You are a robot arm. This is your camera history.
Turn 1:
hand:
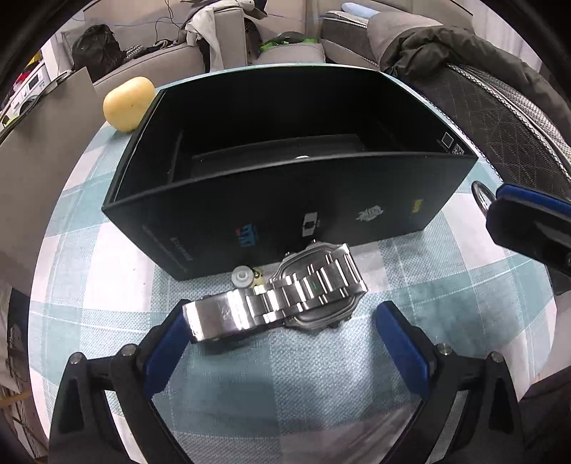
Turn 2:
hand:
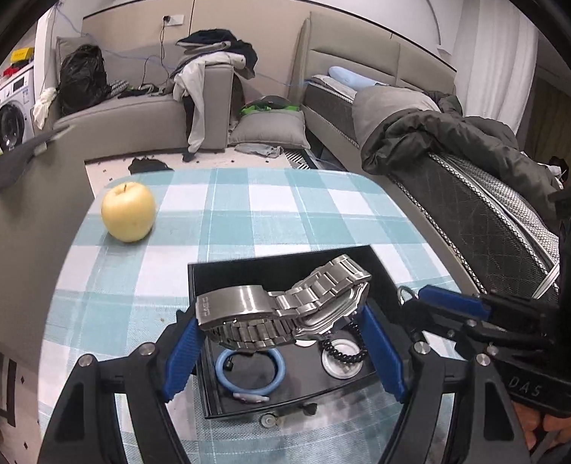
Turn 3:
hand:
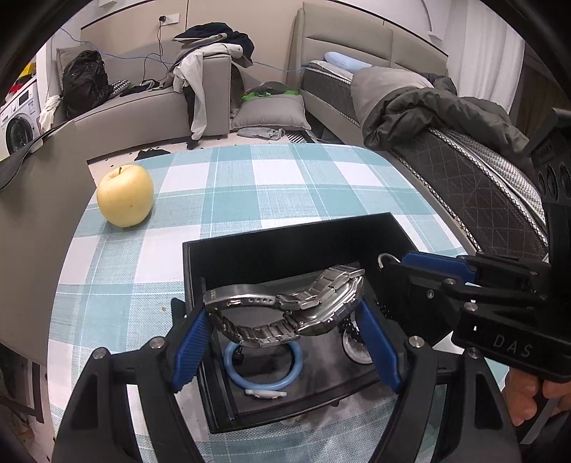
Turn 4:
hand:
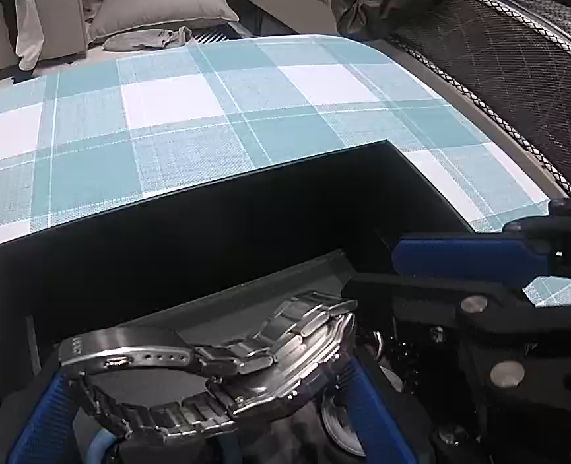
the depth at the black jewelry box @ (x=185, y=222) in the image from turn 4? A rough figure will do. Approx. 147mm.
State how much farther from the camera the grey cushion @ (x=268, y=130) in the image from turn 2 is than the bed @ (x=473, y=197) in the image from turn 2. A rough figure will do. Approx. 810mm.
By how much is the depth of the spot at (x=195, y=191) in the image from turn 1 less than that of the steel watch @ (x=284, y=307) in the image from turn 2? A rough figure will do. 34mm.
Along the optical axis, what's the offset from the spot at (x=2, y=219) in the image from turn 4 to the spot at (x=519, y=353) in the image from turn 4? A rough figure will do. Approx. -131mm.
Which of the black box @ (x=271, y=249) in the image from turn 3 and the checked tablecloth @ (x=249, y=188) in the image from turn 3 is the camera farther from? The checked tablecloth.
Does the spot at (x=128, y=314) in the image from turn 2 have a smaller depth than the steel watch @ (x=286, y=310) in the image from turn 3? Nope.
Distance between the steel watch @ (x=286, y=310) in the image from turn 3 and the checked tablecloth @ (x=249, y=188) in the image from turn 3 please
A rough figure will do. Approx. 230mm.
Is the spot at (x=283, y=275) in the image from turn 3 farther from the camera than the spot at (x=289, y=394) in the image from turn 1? Yep.
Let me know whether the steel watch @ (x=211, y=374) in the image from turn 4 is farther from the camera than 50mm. Yep.
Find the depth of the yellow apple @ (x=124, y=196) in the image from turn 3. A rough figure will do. Approx. 184mm.
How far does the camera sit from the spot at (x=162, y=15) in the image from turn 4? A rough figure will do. Approx. 1118mm.
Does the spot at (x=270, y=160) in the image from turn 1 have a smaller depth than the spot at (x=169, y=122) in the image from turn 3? Yep.
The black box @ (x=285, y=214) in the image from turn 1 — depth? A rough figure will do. Approx. 87mm.
